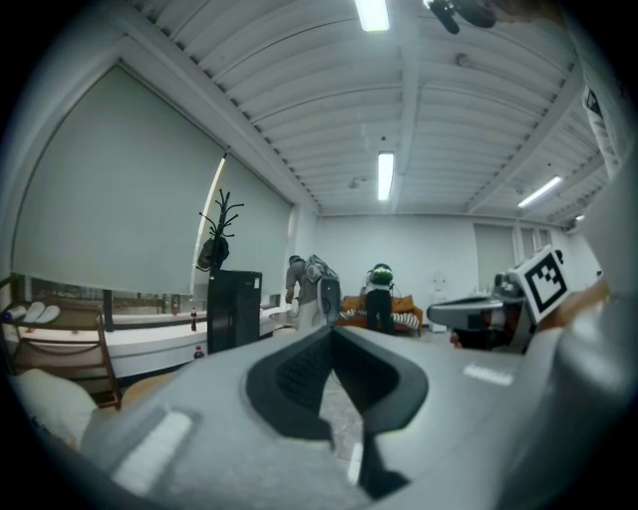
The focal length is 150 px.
* **the spot at pixel <383, 246> compared to the spot at pixel <333, 216>, nearer:** the spot at pixel <383, 246>
* **the spot at pixel <284, 196> distance from viewpoint:** 2.7 m
* **the spot at pixel <344, 244> camera distance:** 3.5 m
* **the spot at pixel <313, 299> distance to camera:** 1.5 m
* **nearer the camera, the spot at pixel <322, 276> or the spot at pixel <445, 210>:** the spot at pixel <322, 276>
* **3D dist the spot at pixel <445, 210> to the spot at pixel <383, 246>:** 1.7 m
* **straight-line distance the spot at pixel <322, 276> to the spot at pixel <333, 216>:** 2.5 m
